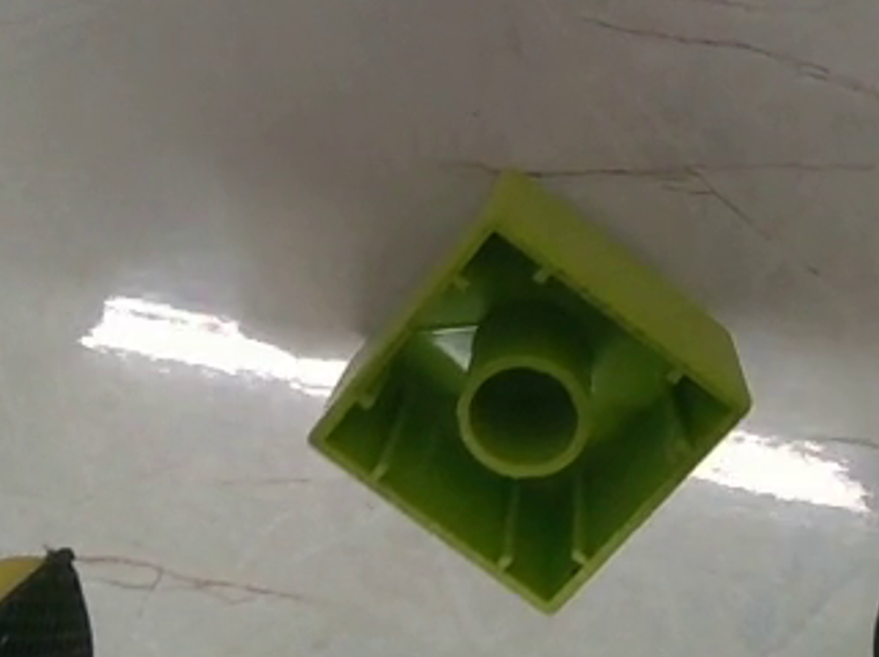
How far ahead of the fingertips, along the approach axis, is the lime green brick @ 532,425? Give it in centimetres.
2 cm or so.
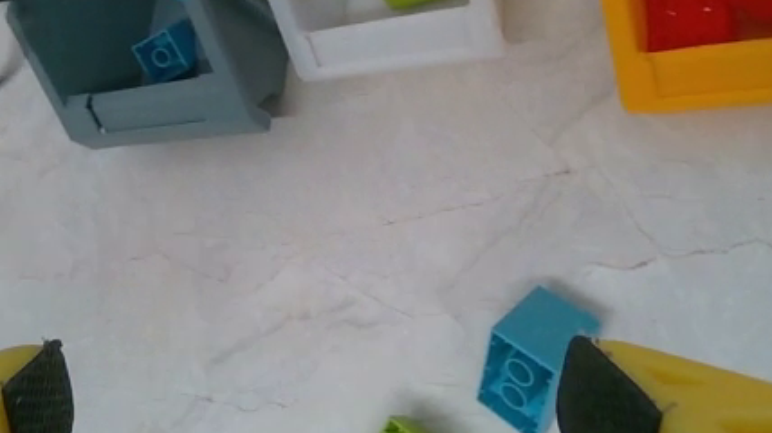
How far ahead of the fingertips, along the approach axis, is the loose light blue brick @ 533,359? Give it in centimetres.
15 cm or so.
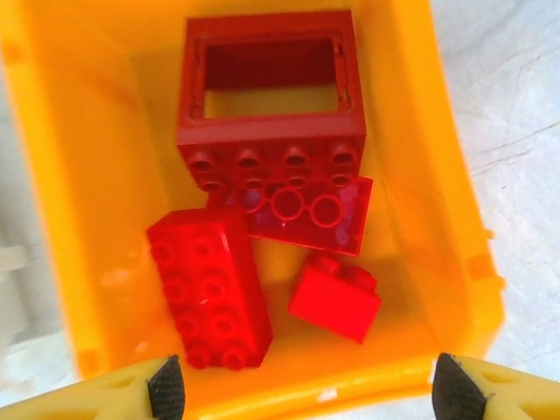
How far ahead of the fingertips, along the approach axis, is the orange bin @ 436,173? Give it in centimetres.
4 cm or so.
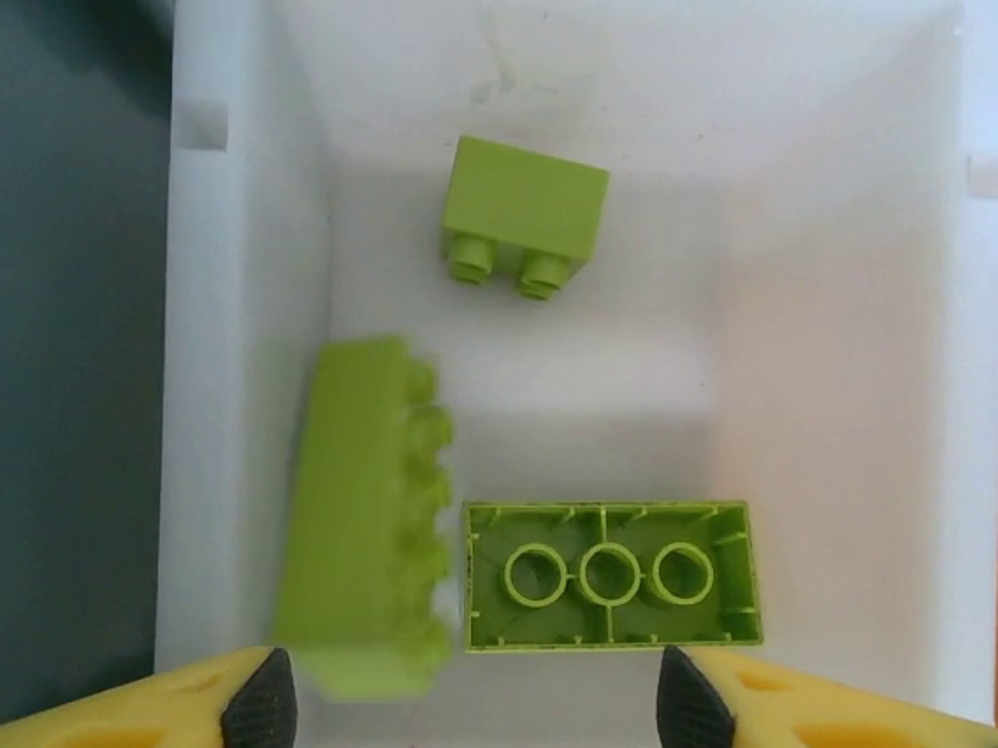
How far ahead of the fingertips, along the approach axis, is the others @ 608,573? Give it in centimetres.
5 cm or so.
